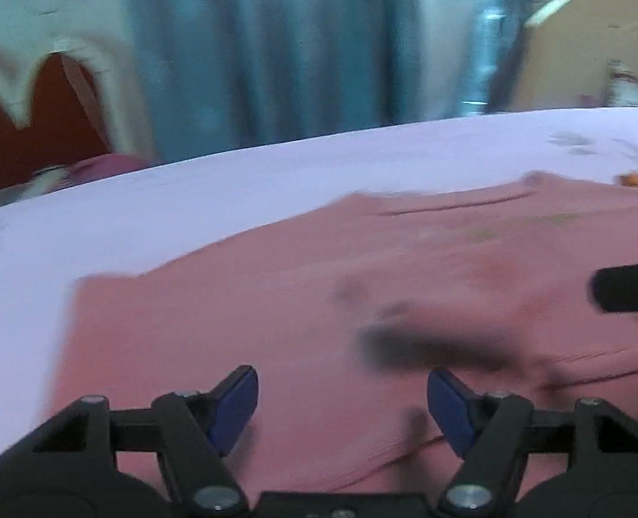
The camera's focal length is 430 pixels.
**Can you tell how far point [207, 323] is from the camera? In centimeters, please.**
Roughly 24.0 cm.

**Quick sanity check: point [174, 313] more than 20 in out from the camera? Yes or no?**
No.

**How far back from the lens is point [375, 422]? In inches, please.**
Roughly 6.8 in.

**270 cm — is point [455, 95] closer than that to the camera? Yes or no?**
Yes.

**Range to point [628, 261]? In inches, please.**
Roughly 9.2 in.

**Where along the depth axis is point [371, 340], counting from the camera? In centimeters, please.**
Roughly 21.2 cm.

